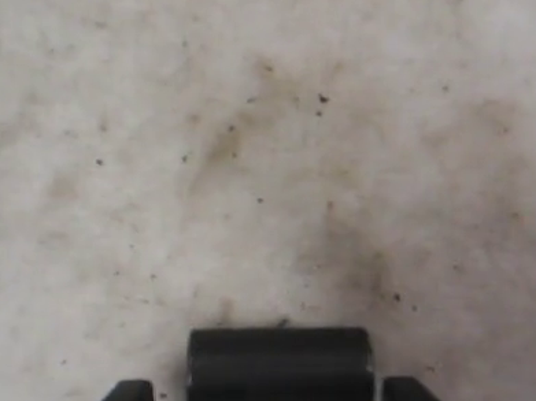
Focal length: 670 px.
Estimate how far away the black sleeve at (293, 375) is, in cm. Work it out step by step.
Physical span ≈ 3.4 cm
Edge pixels: (188, 375), (373, 375)
Apparent span = 373 - 188 = 185 px
Distance from the camera = focal length · physical span / apparent span = 670 · 3.4 / 185 = 12.3 cm
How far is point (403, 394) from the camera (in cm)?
10.8
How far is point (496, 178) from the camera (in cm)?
13.1
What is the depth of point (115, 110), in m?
0.13
